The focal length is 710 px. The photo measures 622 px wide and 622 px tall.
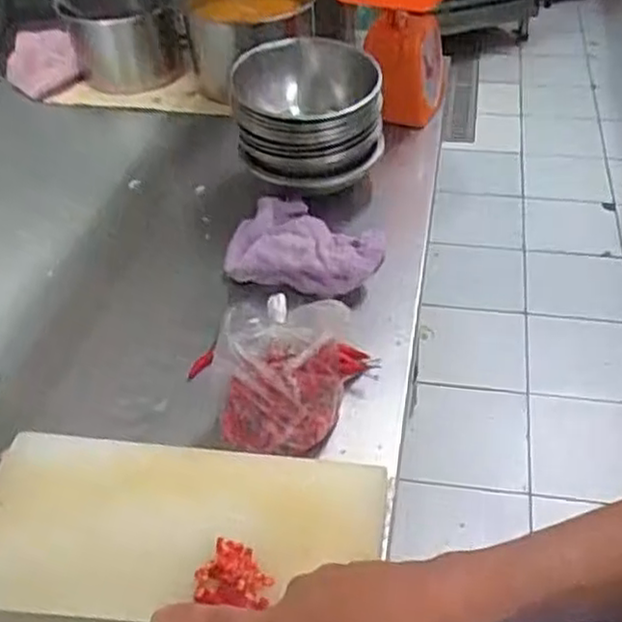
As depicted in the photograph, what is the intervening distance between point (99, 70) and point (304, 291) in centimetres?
54.9

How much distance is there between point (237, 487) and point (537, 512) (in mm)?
1210

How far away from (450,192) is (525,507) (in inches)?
49.06

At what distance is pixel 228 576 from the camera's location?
0.479 meters

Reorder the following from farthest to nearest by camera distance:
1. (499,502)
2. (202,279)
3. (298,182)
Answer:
(499,502) > (202,279) > (298,182)

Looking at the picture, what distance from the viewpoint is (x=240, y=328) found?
578mm

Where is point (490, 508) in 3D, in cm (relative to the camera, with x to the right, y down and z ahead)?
(39.5, 43.6, 153.1)

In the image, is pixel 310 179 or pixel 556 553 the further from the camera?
pixel 310 179

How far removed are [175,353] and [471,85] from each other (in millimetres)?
1761

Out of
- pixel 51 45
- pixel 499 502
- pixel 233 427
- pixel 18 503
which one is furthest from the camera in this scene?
pixel 499 502

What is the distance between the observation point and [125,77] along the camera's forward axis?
1072 mm

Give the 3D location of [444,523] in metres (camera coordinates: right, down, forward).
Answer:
(0.292, 0.467, 1.535)

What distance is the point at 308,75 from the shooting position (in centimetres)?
92.7

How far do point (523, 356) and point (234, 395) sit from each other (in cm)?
153.4

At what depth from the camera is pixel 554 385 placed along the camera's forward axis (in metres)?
1.905

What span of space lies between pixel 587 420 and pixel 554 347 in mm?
238

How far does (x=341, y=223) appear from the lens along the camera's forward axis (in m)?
0.816

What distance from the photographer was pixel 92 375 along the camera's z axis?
40.34 inches

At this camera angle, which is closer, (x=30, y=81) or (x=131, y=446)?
(x=131, y=446)

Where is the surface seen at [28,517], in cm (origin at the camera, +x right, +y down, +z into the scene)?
(-20.5, 15.0, 52.7)

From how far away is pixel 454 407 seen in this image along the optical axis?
1819 millimetres

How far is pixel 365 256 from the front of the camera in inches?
30.03
